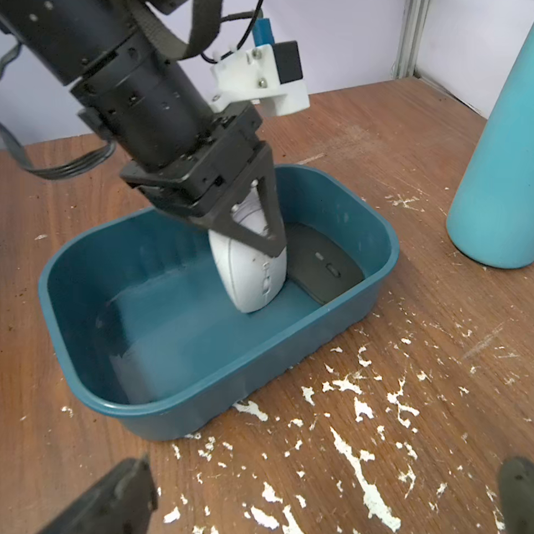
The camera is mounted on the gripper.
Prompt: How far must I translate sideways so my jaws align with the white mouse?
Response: 5.2 cm to the left.

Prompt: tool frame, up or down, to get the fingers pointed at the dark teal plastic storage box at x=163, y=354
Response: Down.

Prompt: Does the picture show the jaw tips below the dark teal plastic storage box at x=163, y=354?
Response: Yes.

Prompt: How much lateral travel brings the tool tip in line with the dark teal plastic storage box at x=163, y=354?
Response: 12.0 cm to the left.

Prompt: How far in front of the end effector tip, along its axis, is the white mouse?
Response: ~19.2 cm.

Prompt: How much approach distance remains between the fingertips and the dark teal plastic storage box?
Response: ~16.5 cm.

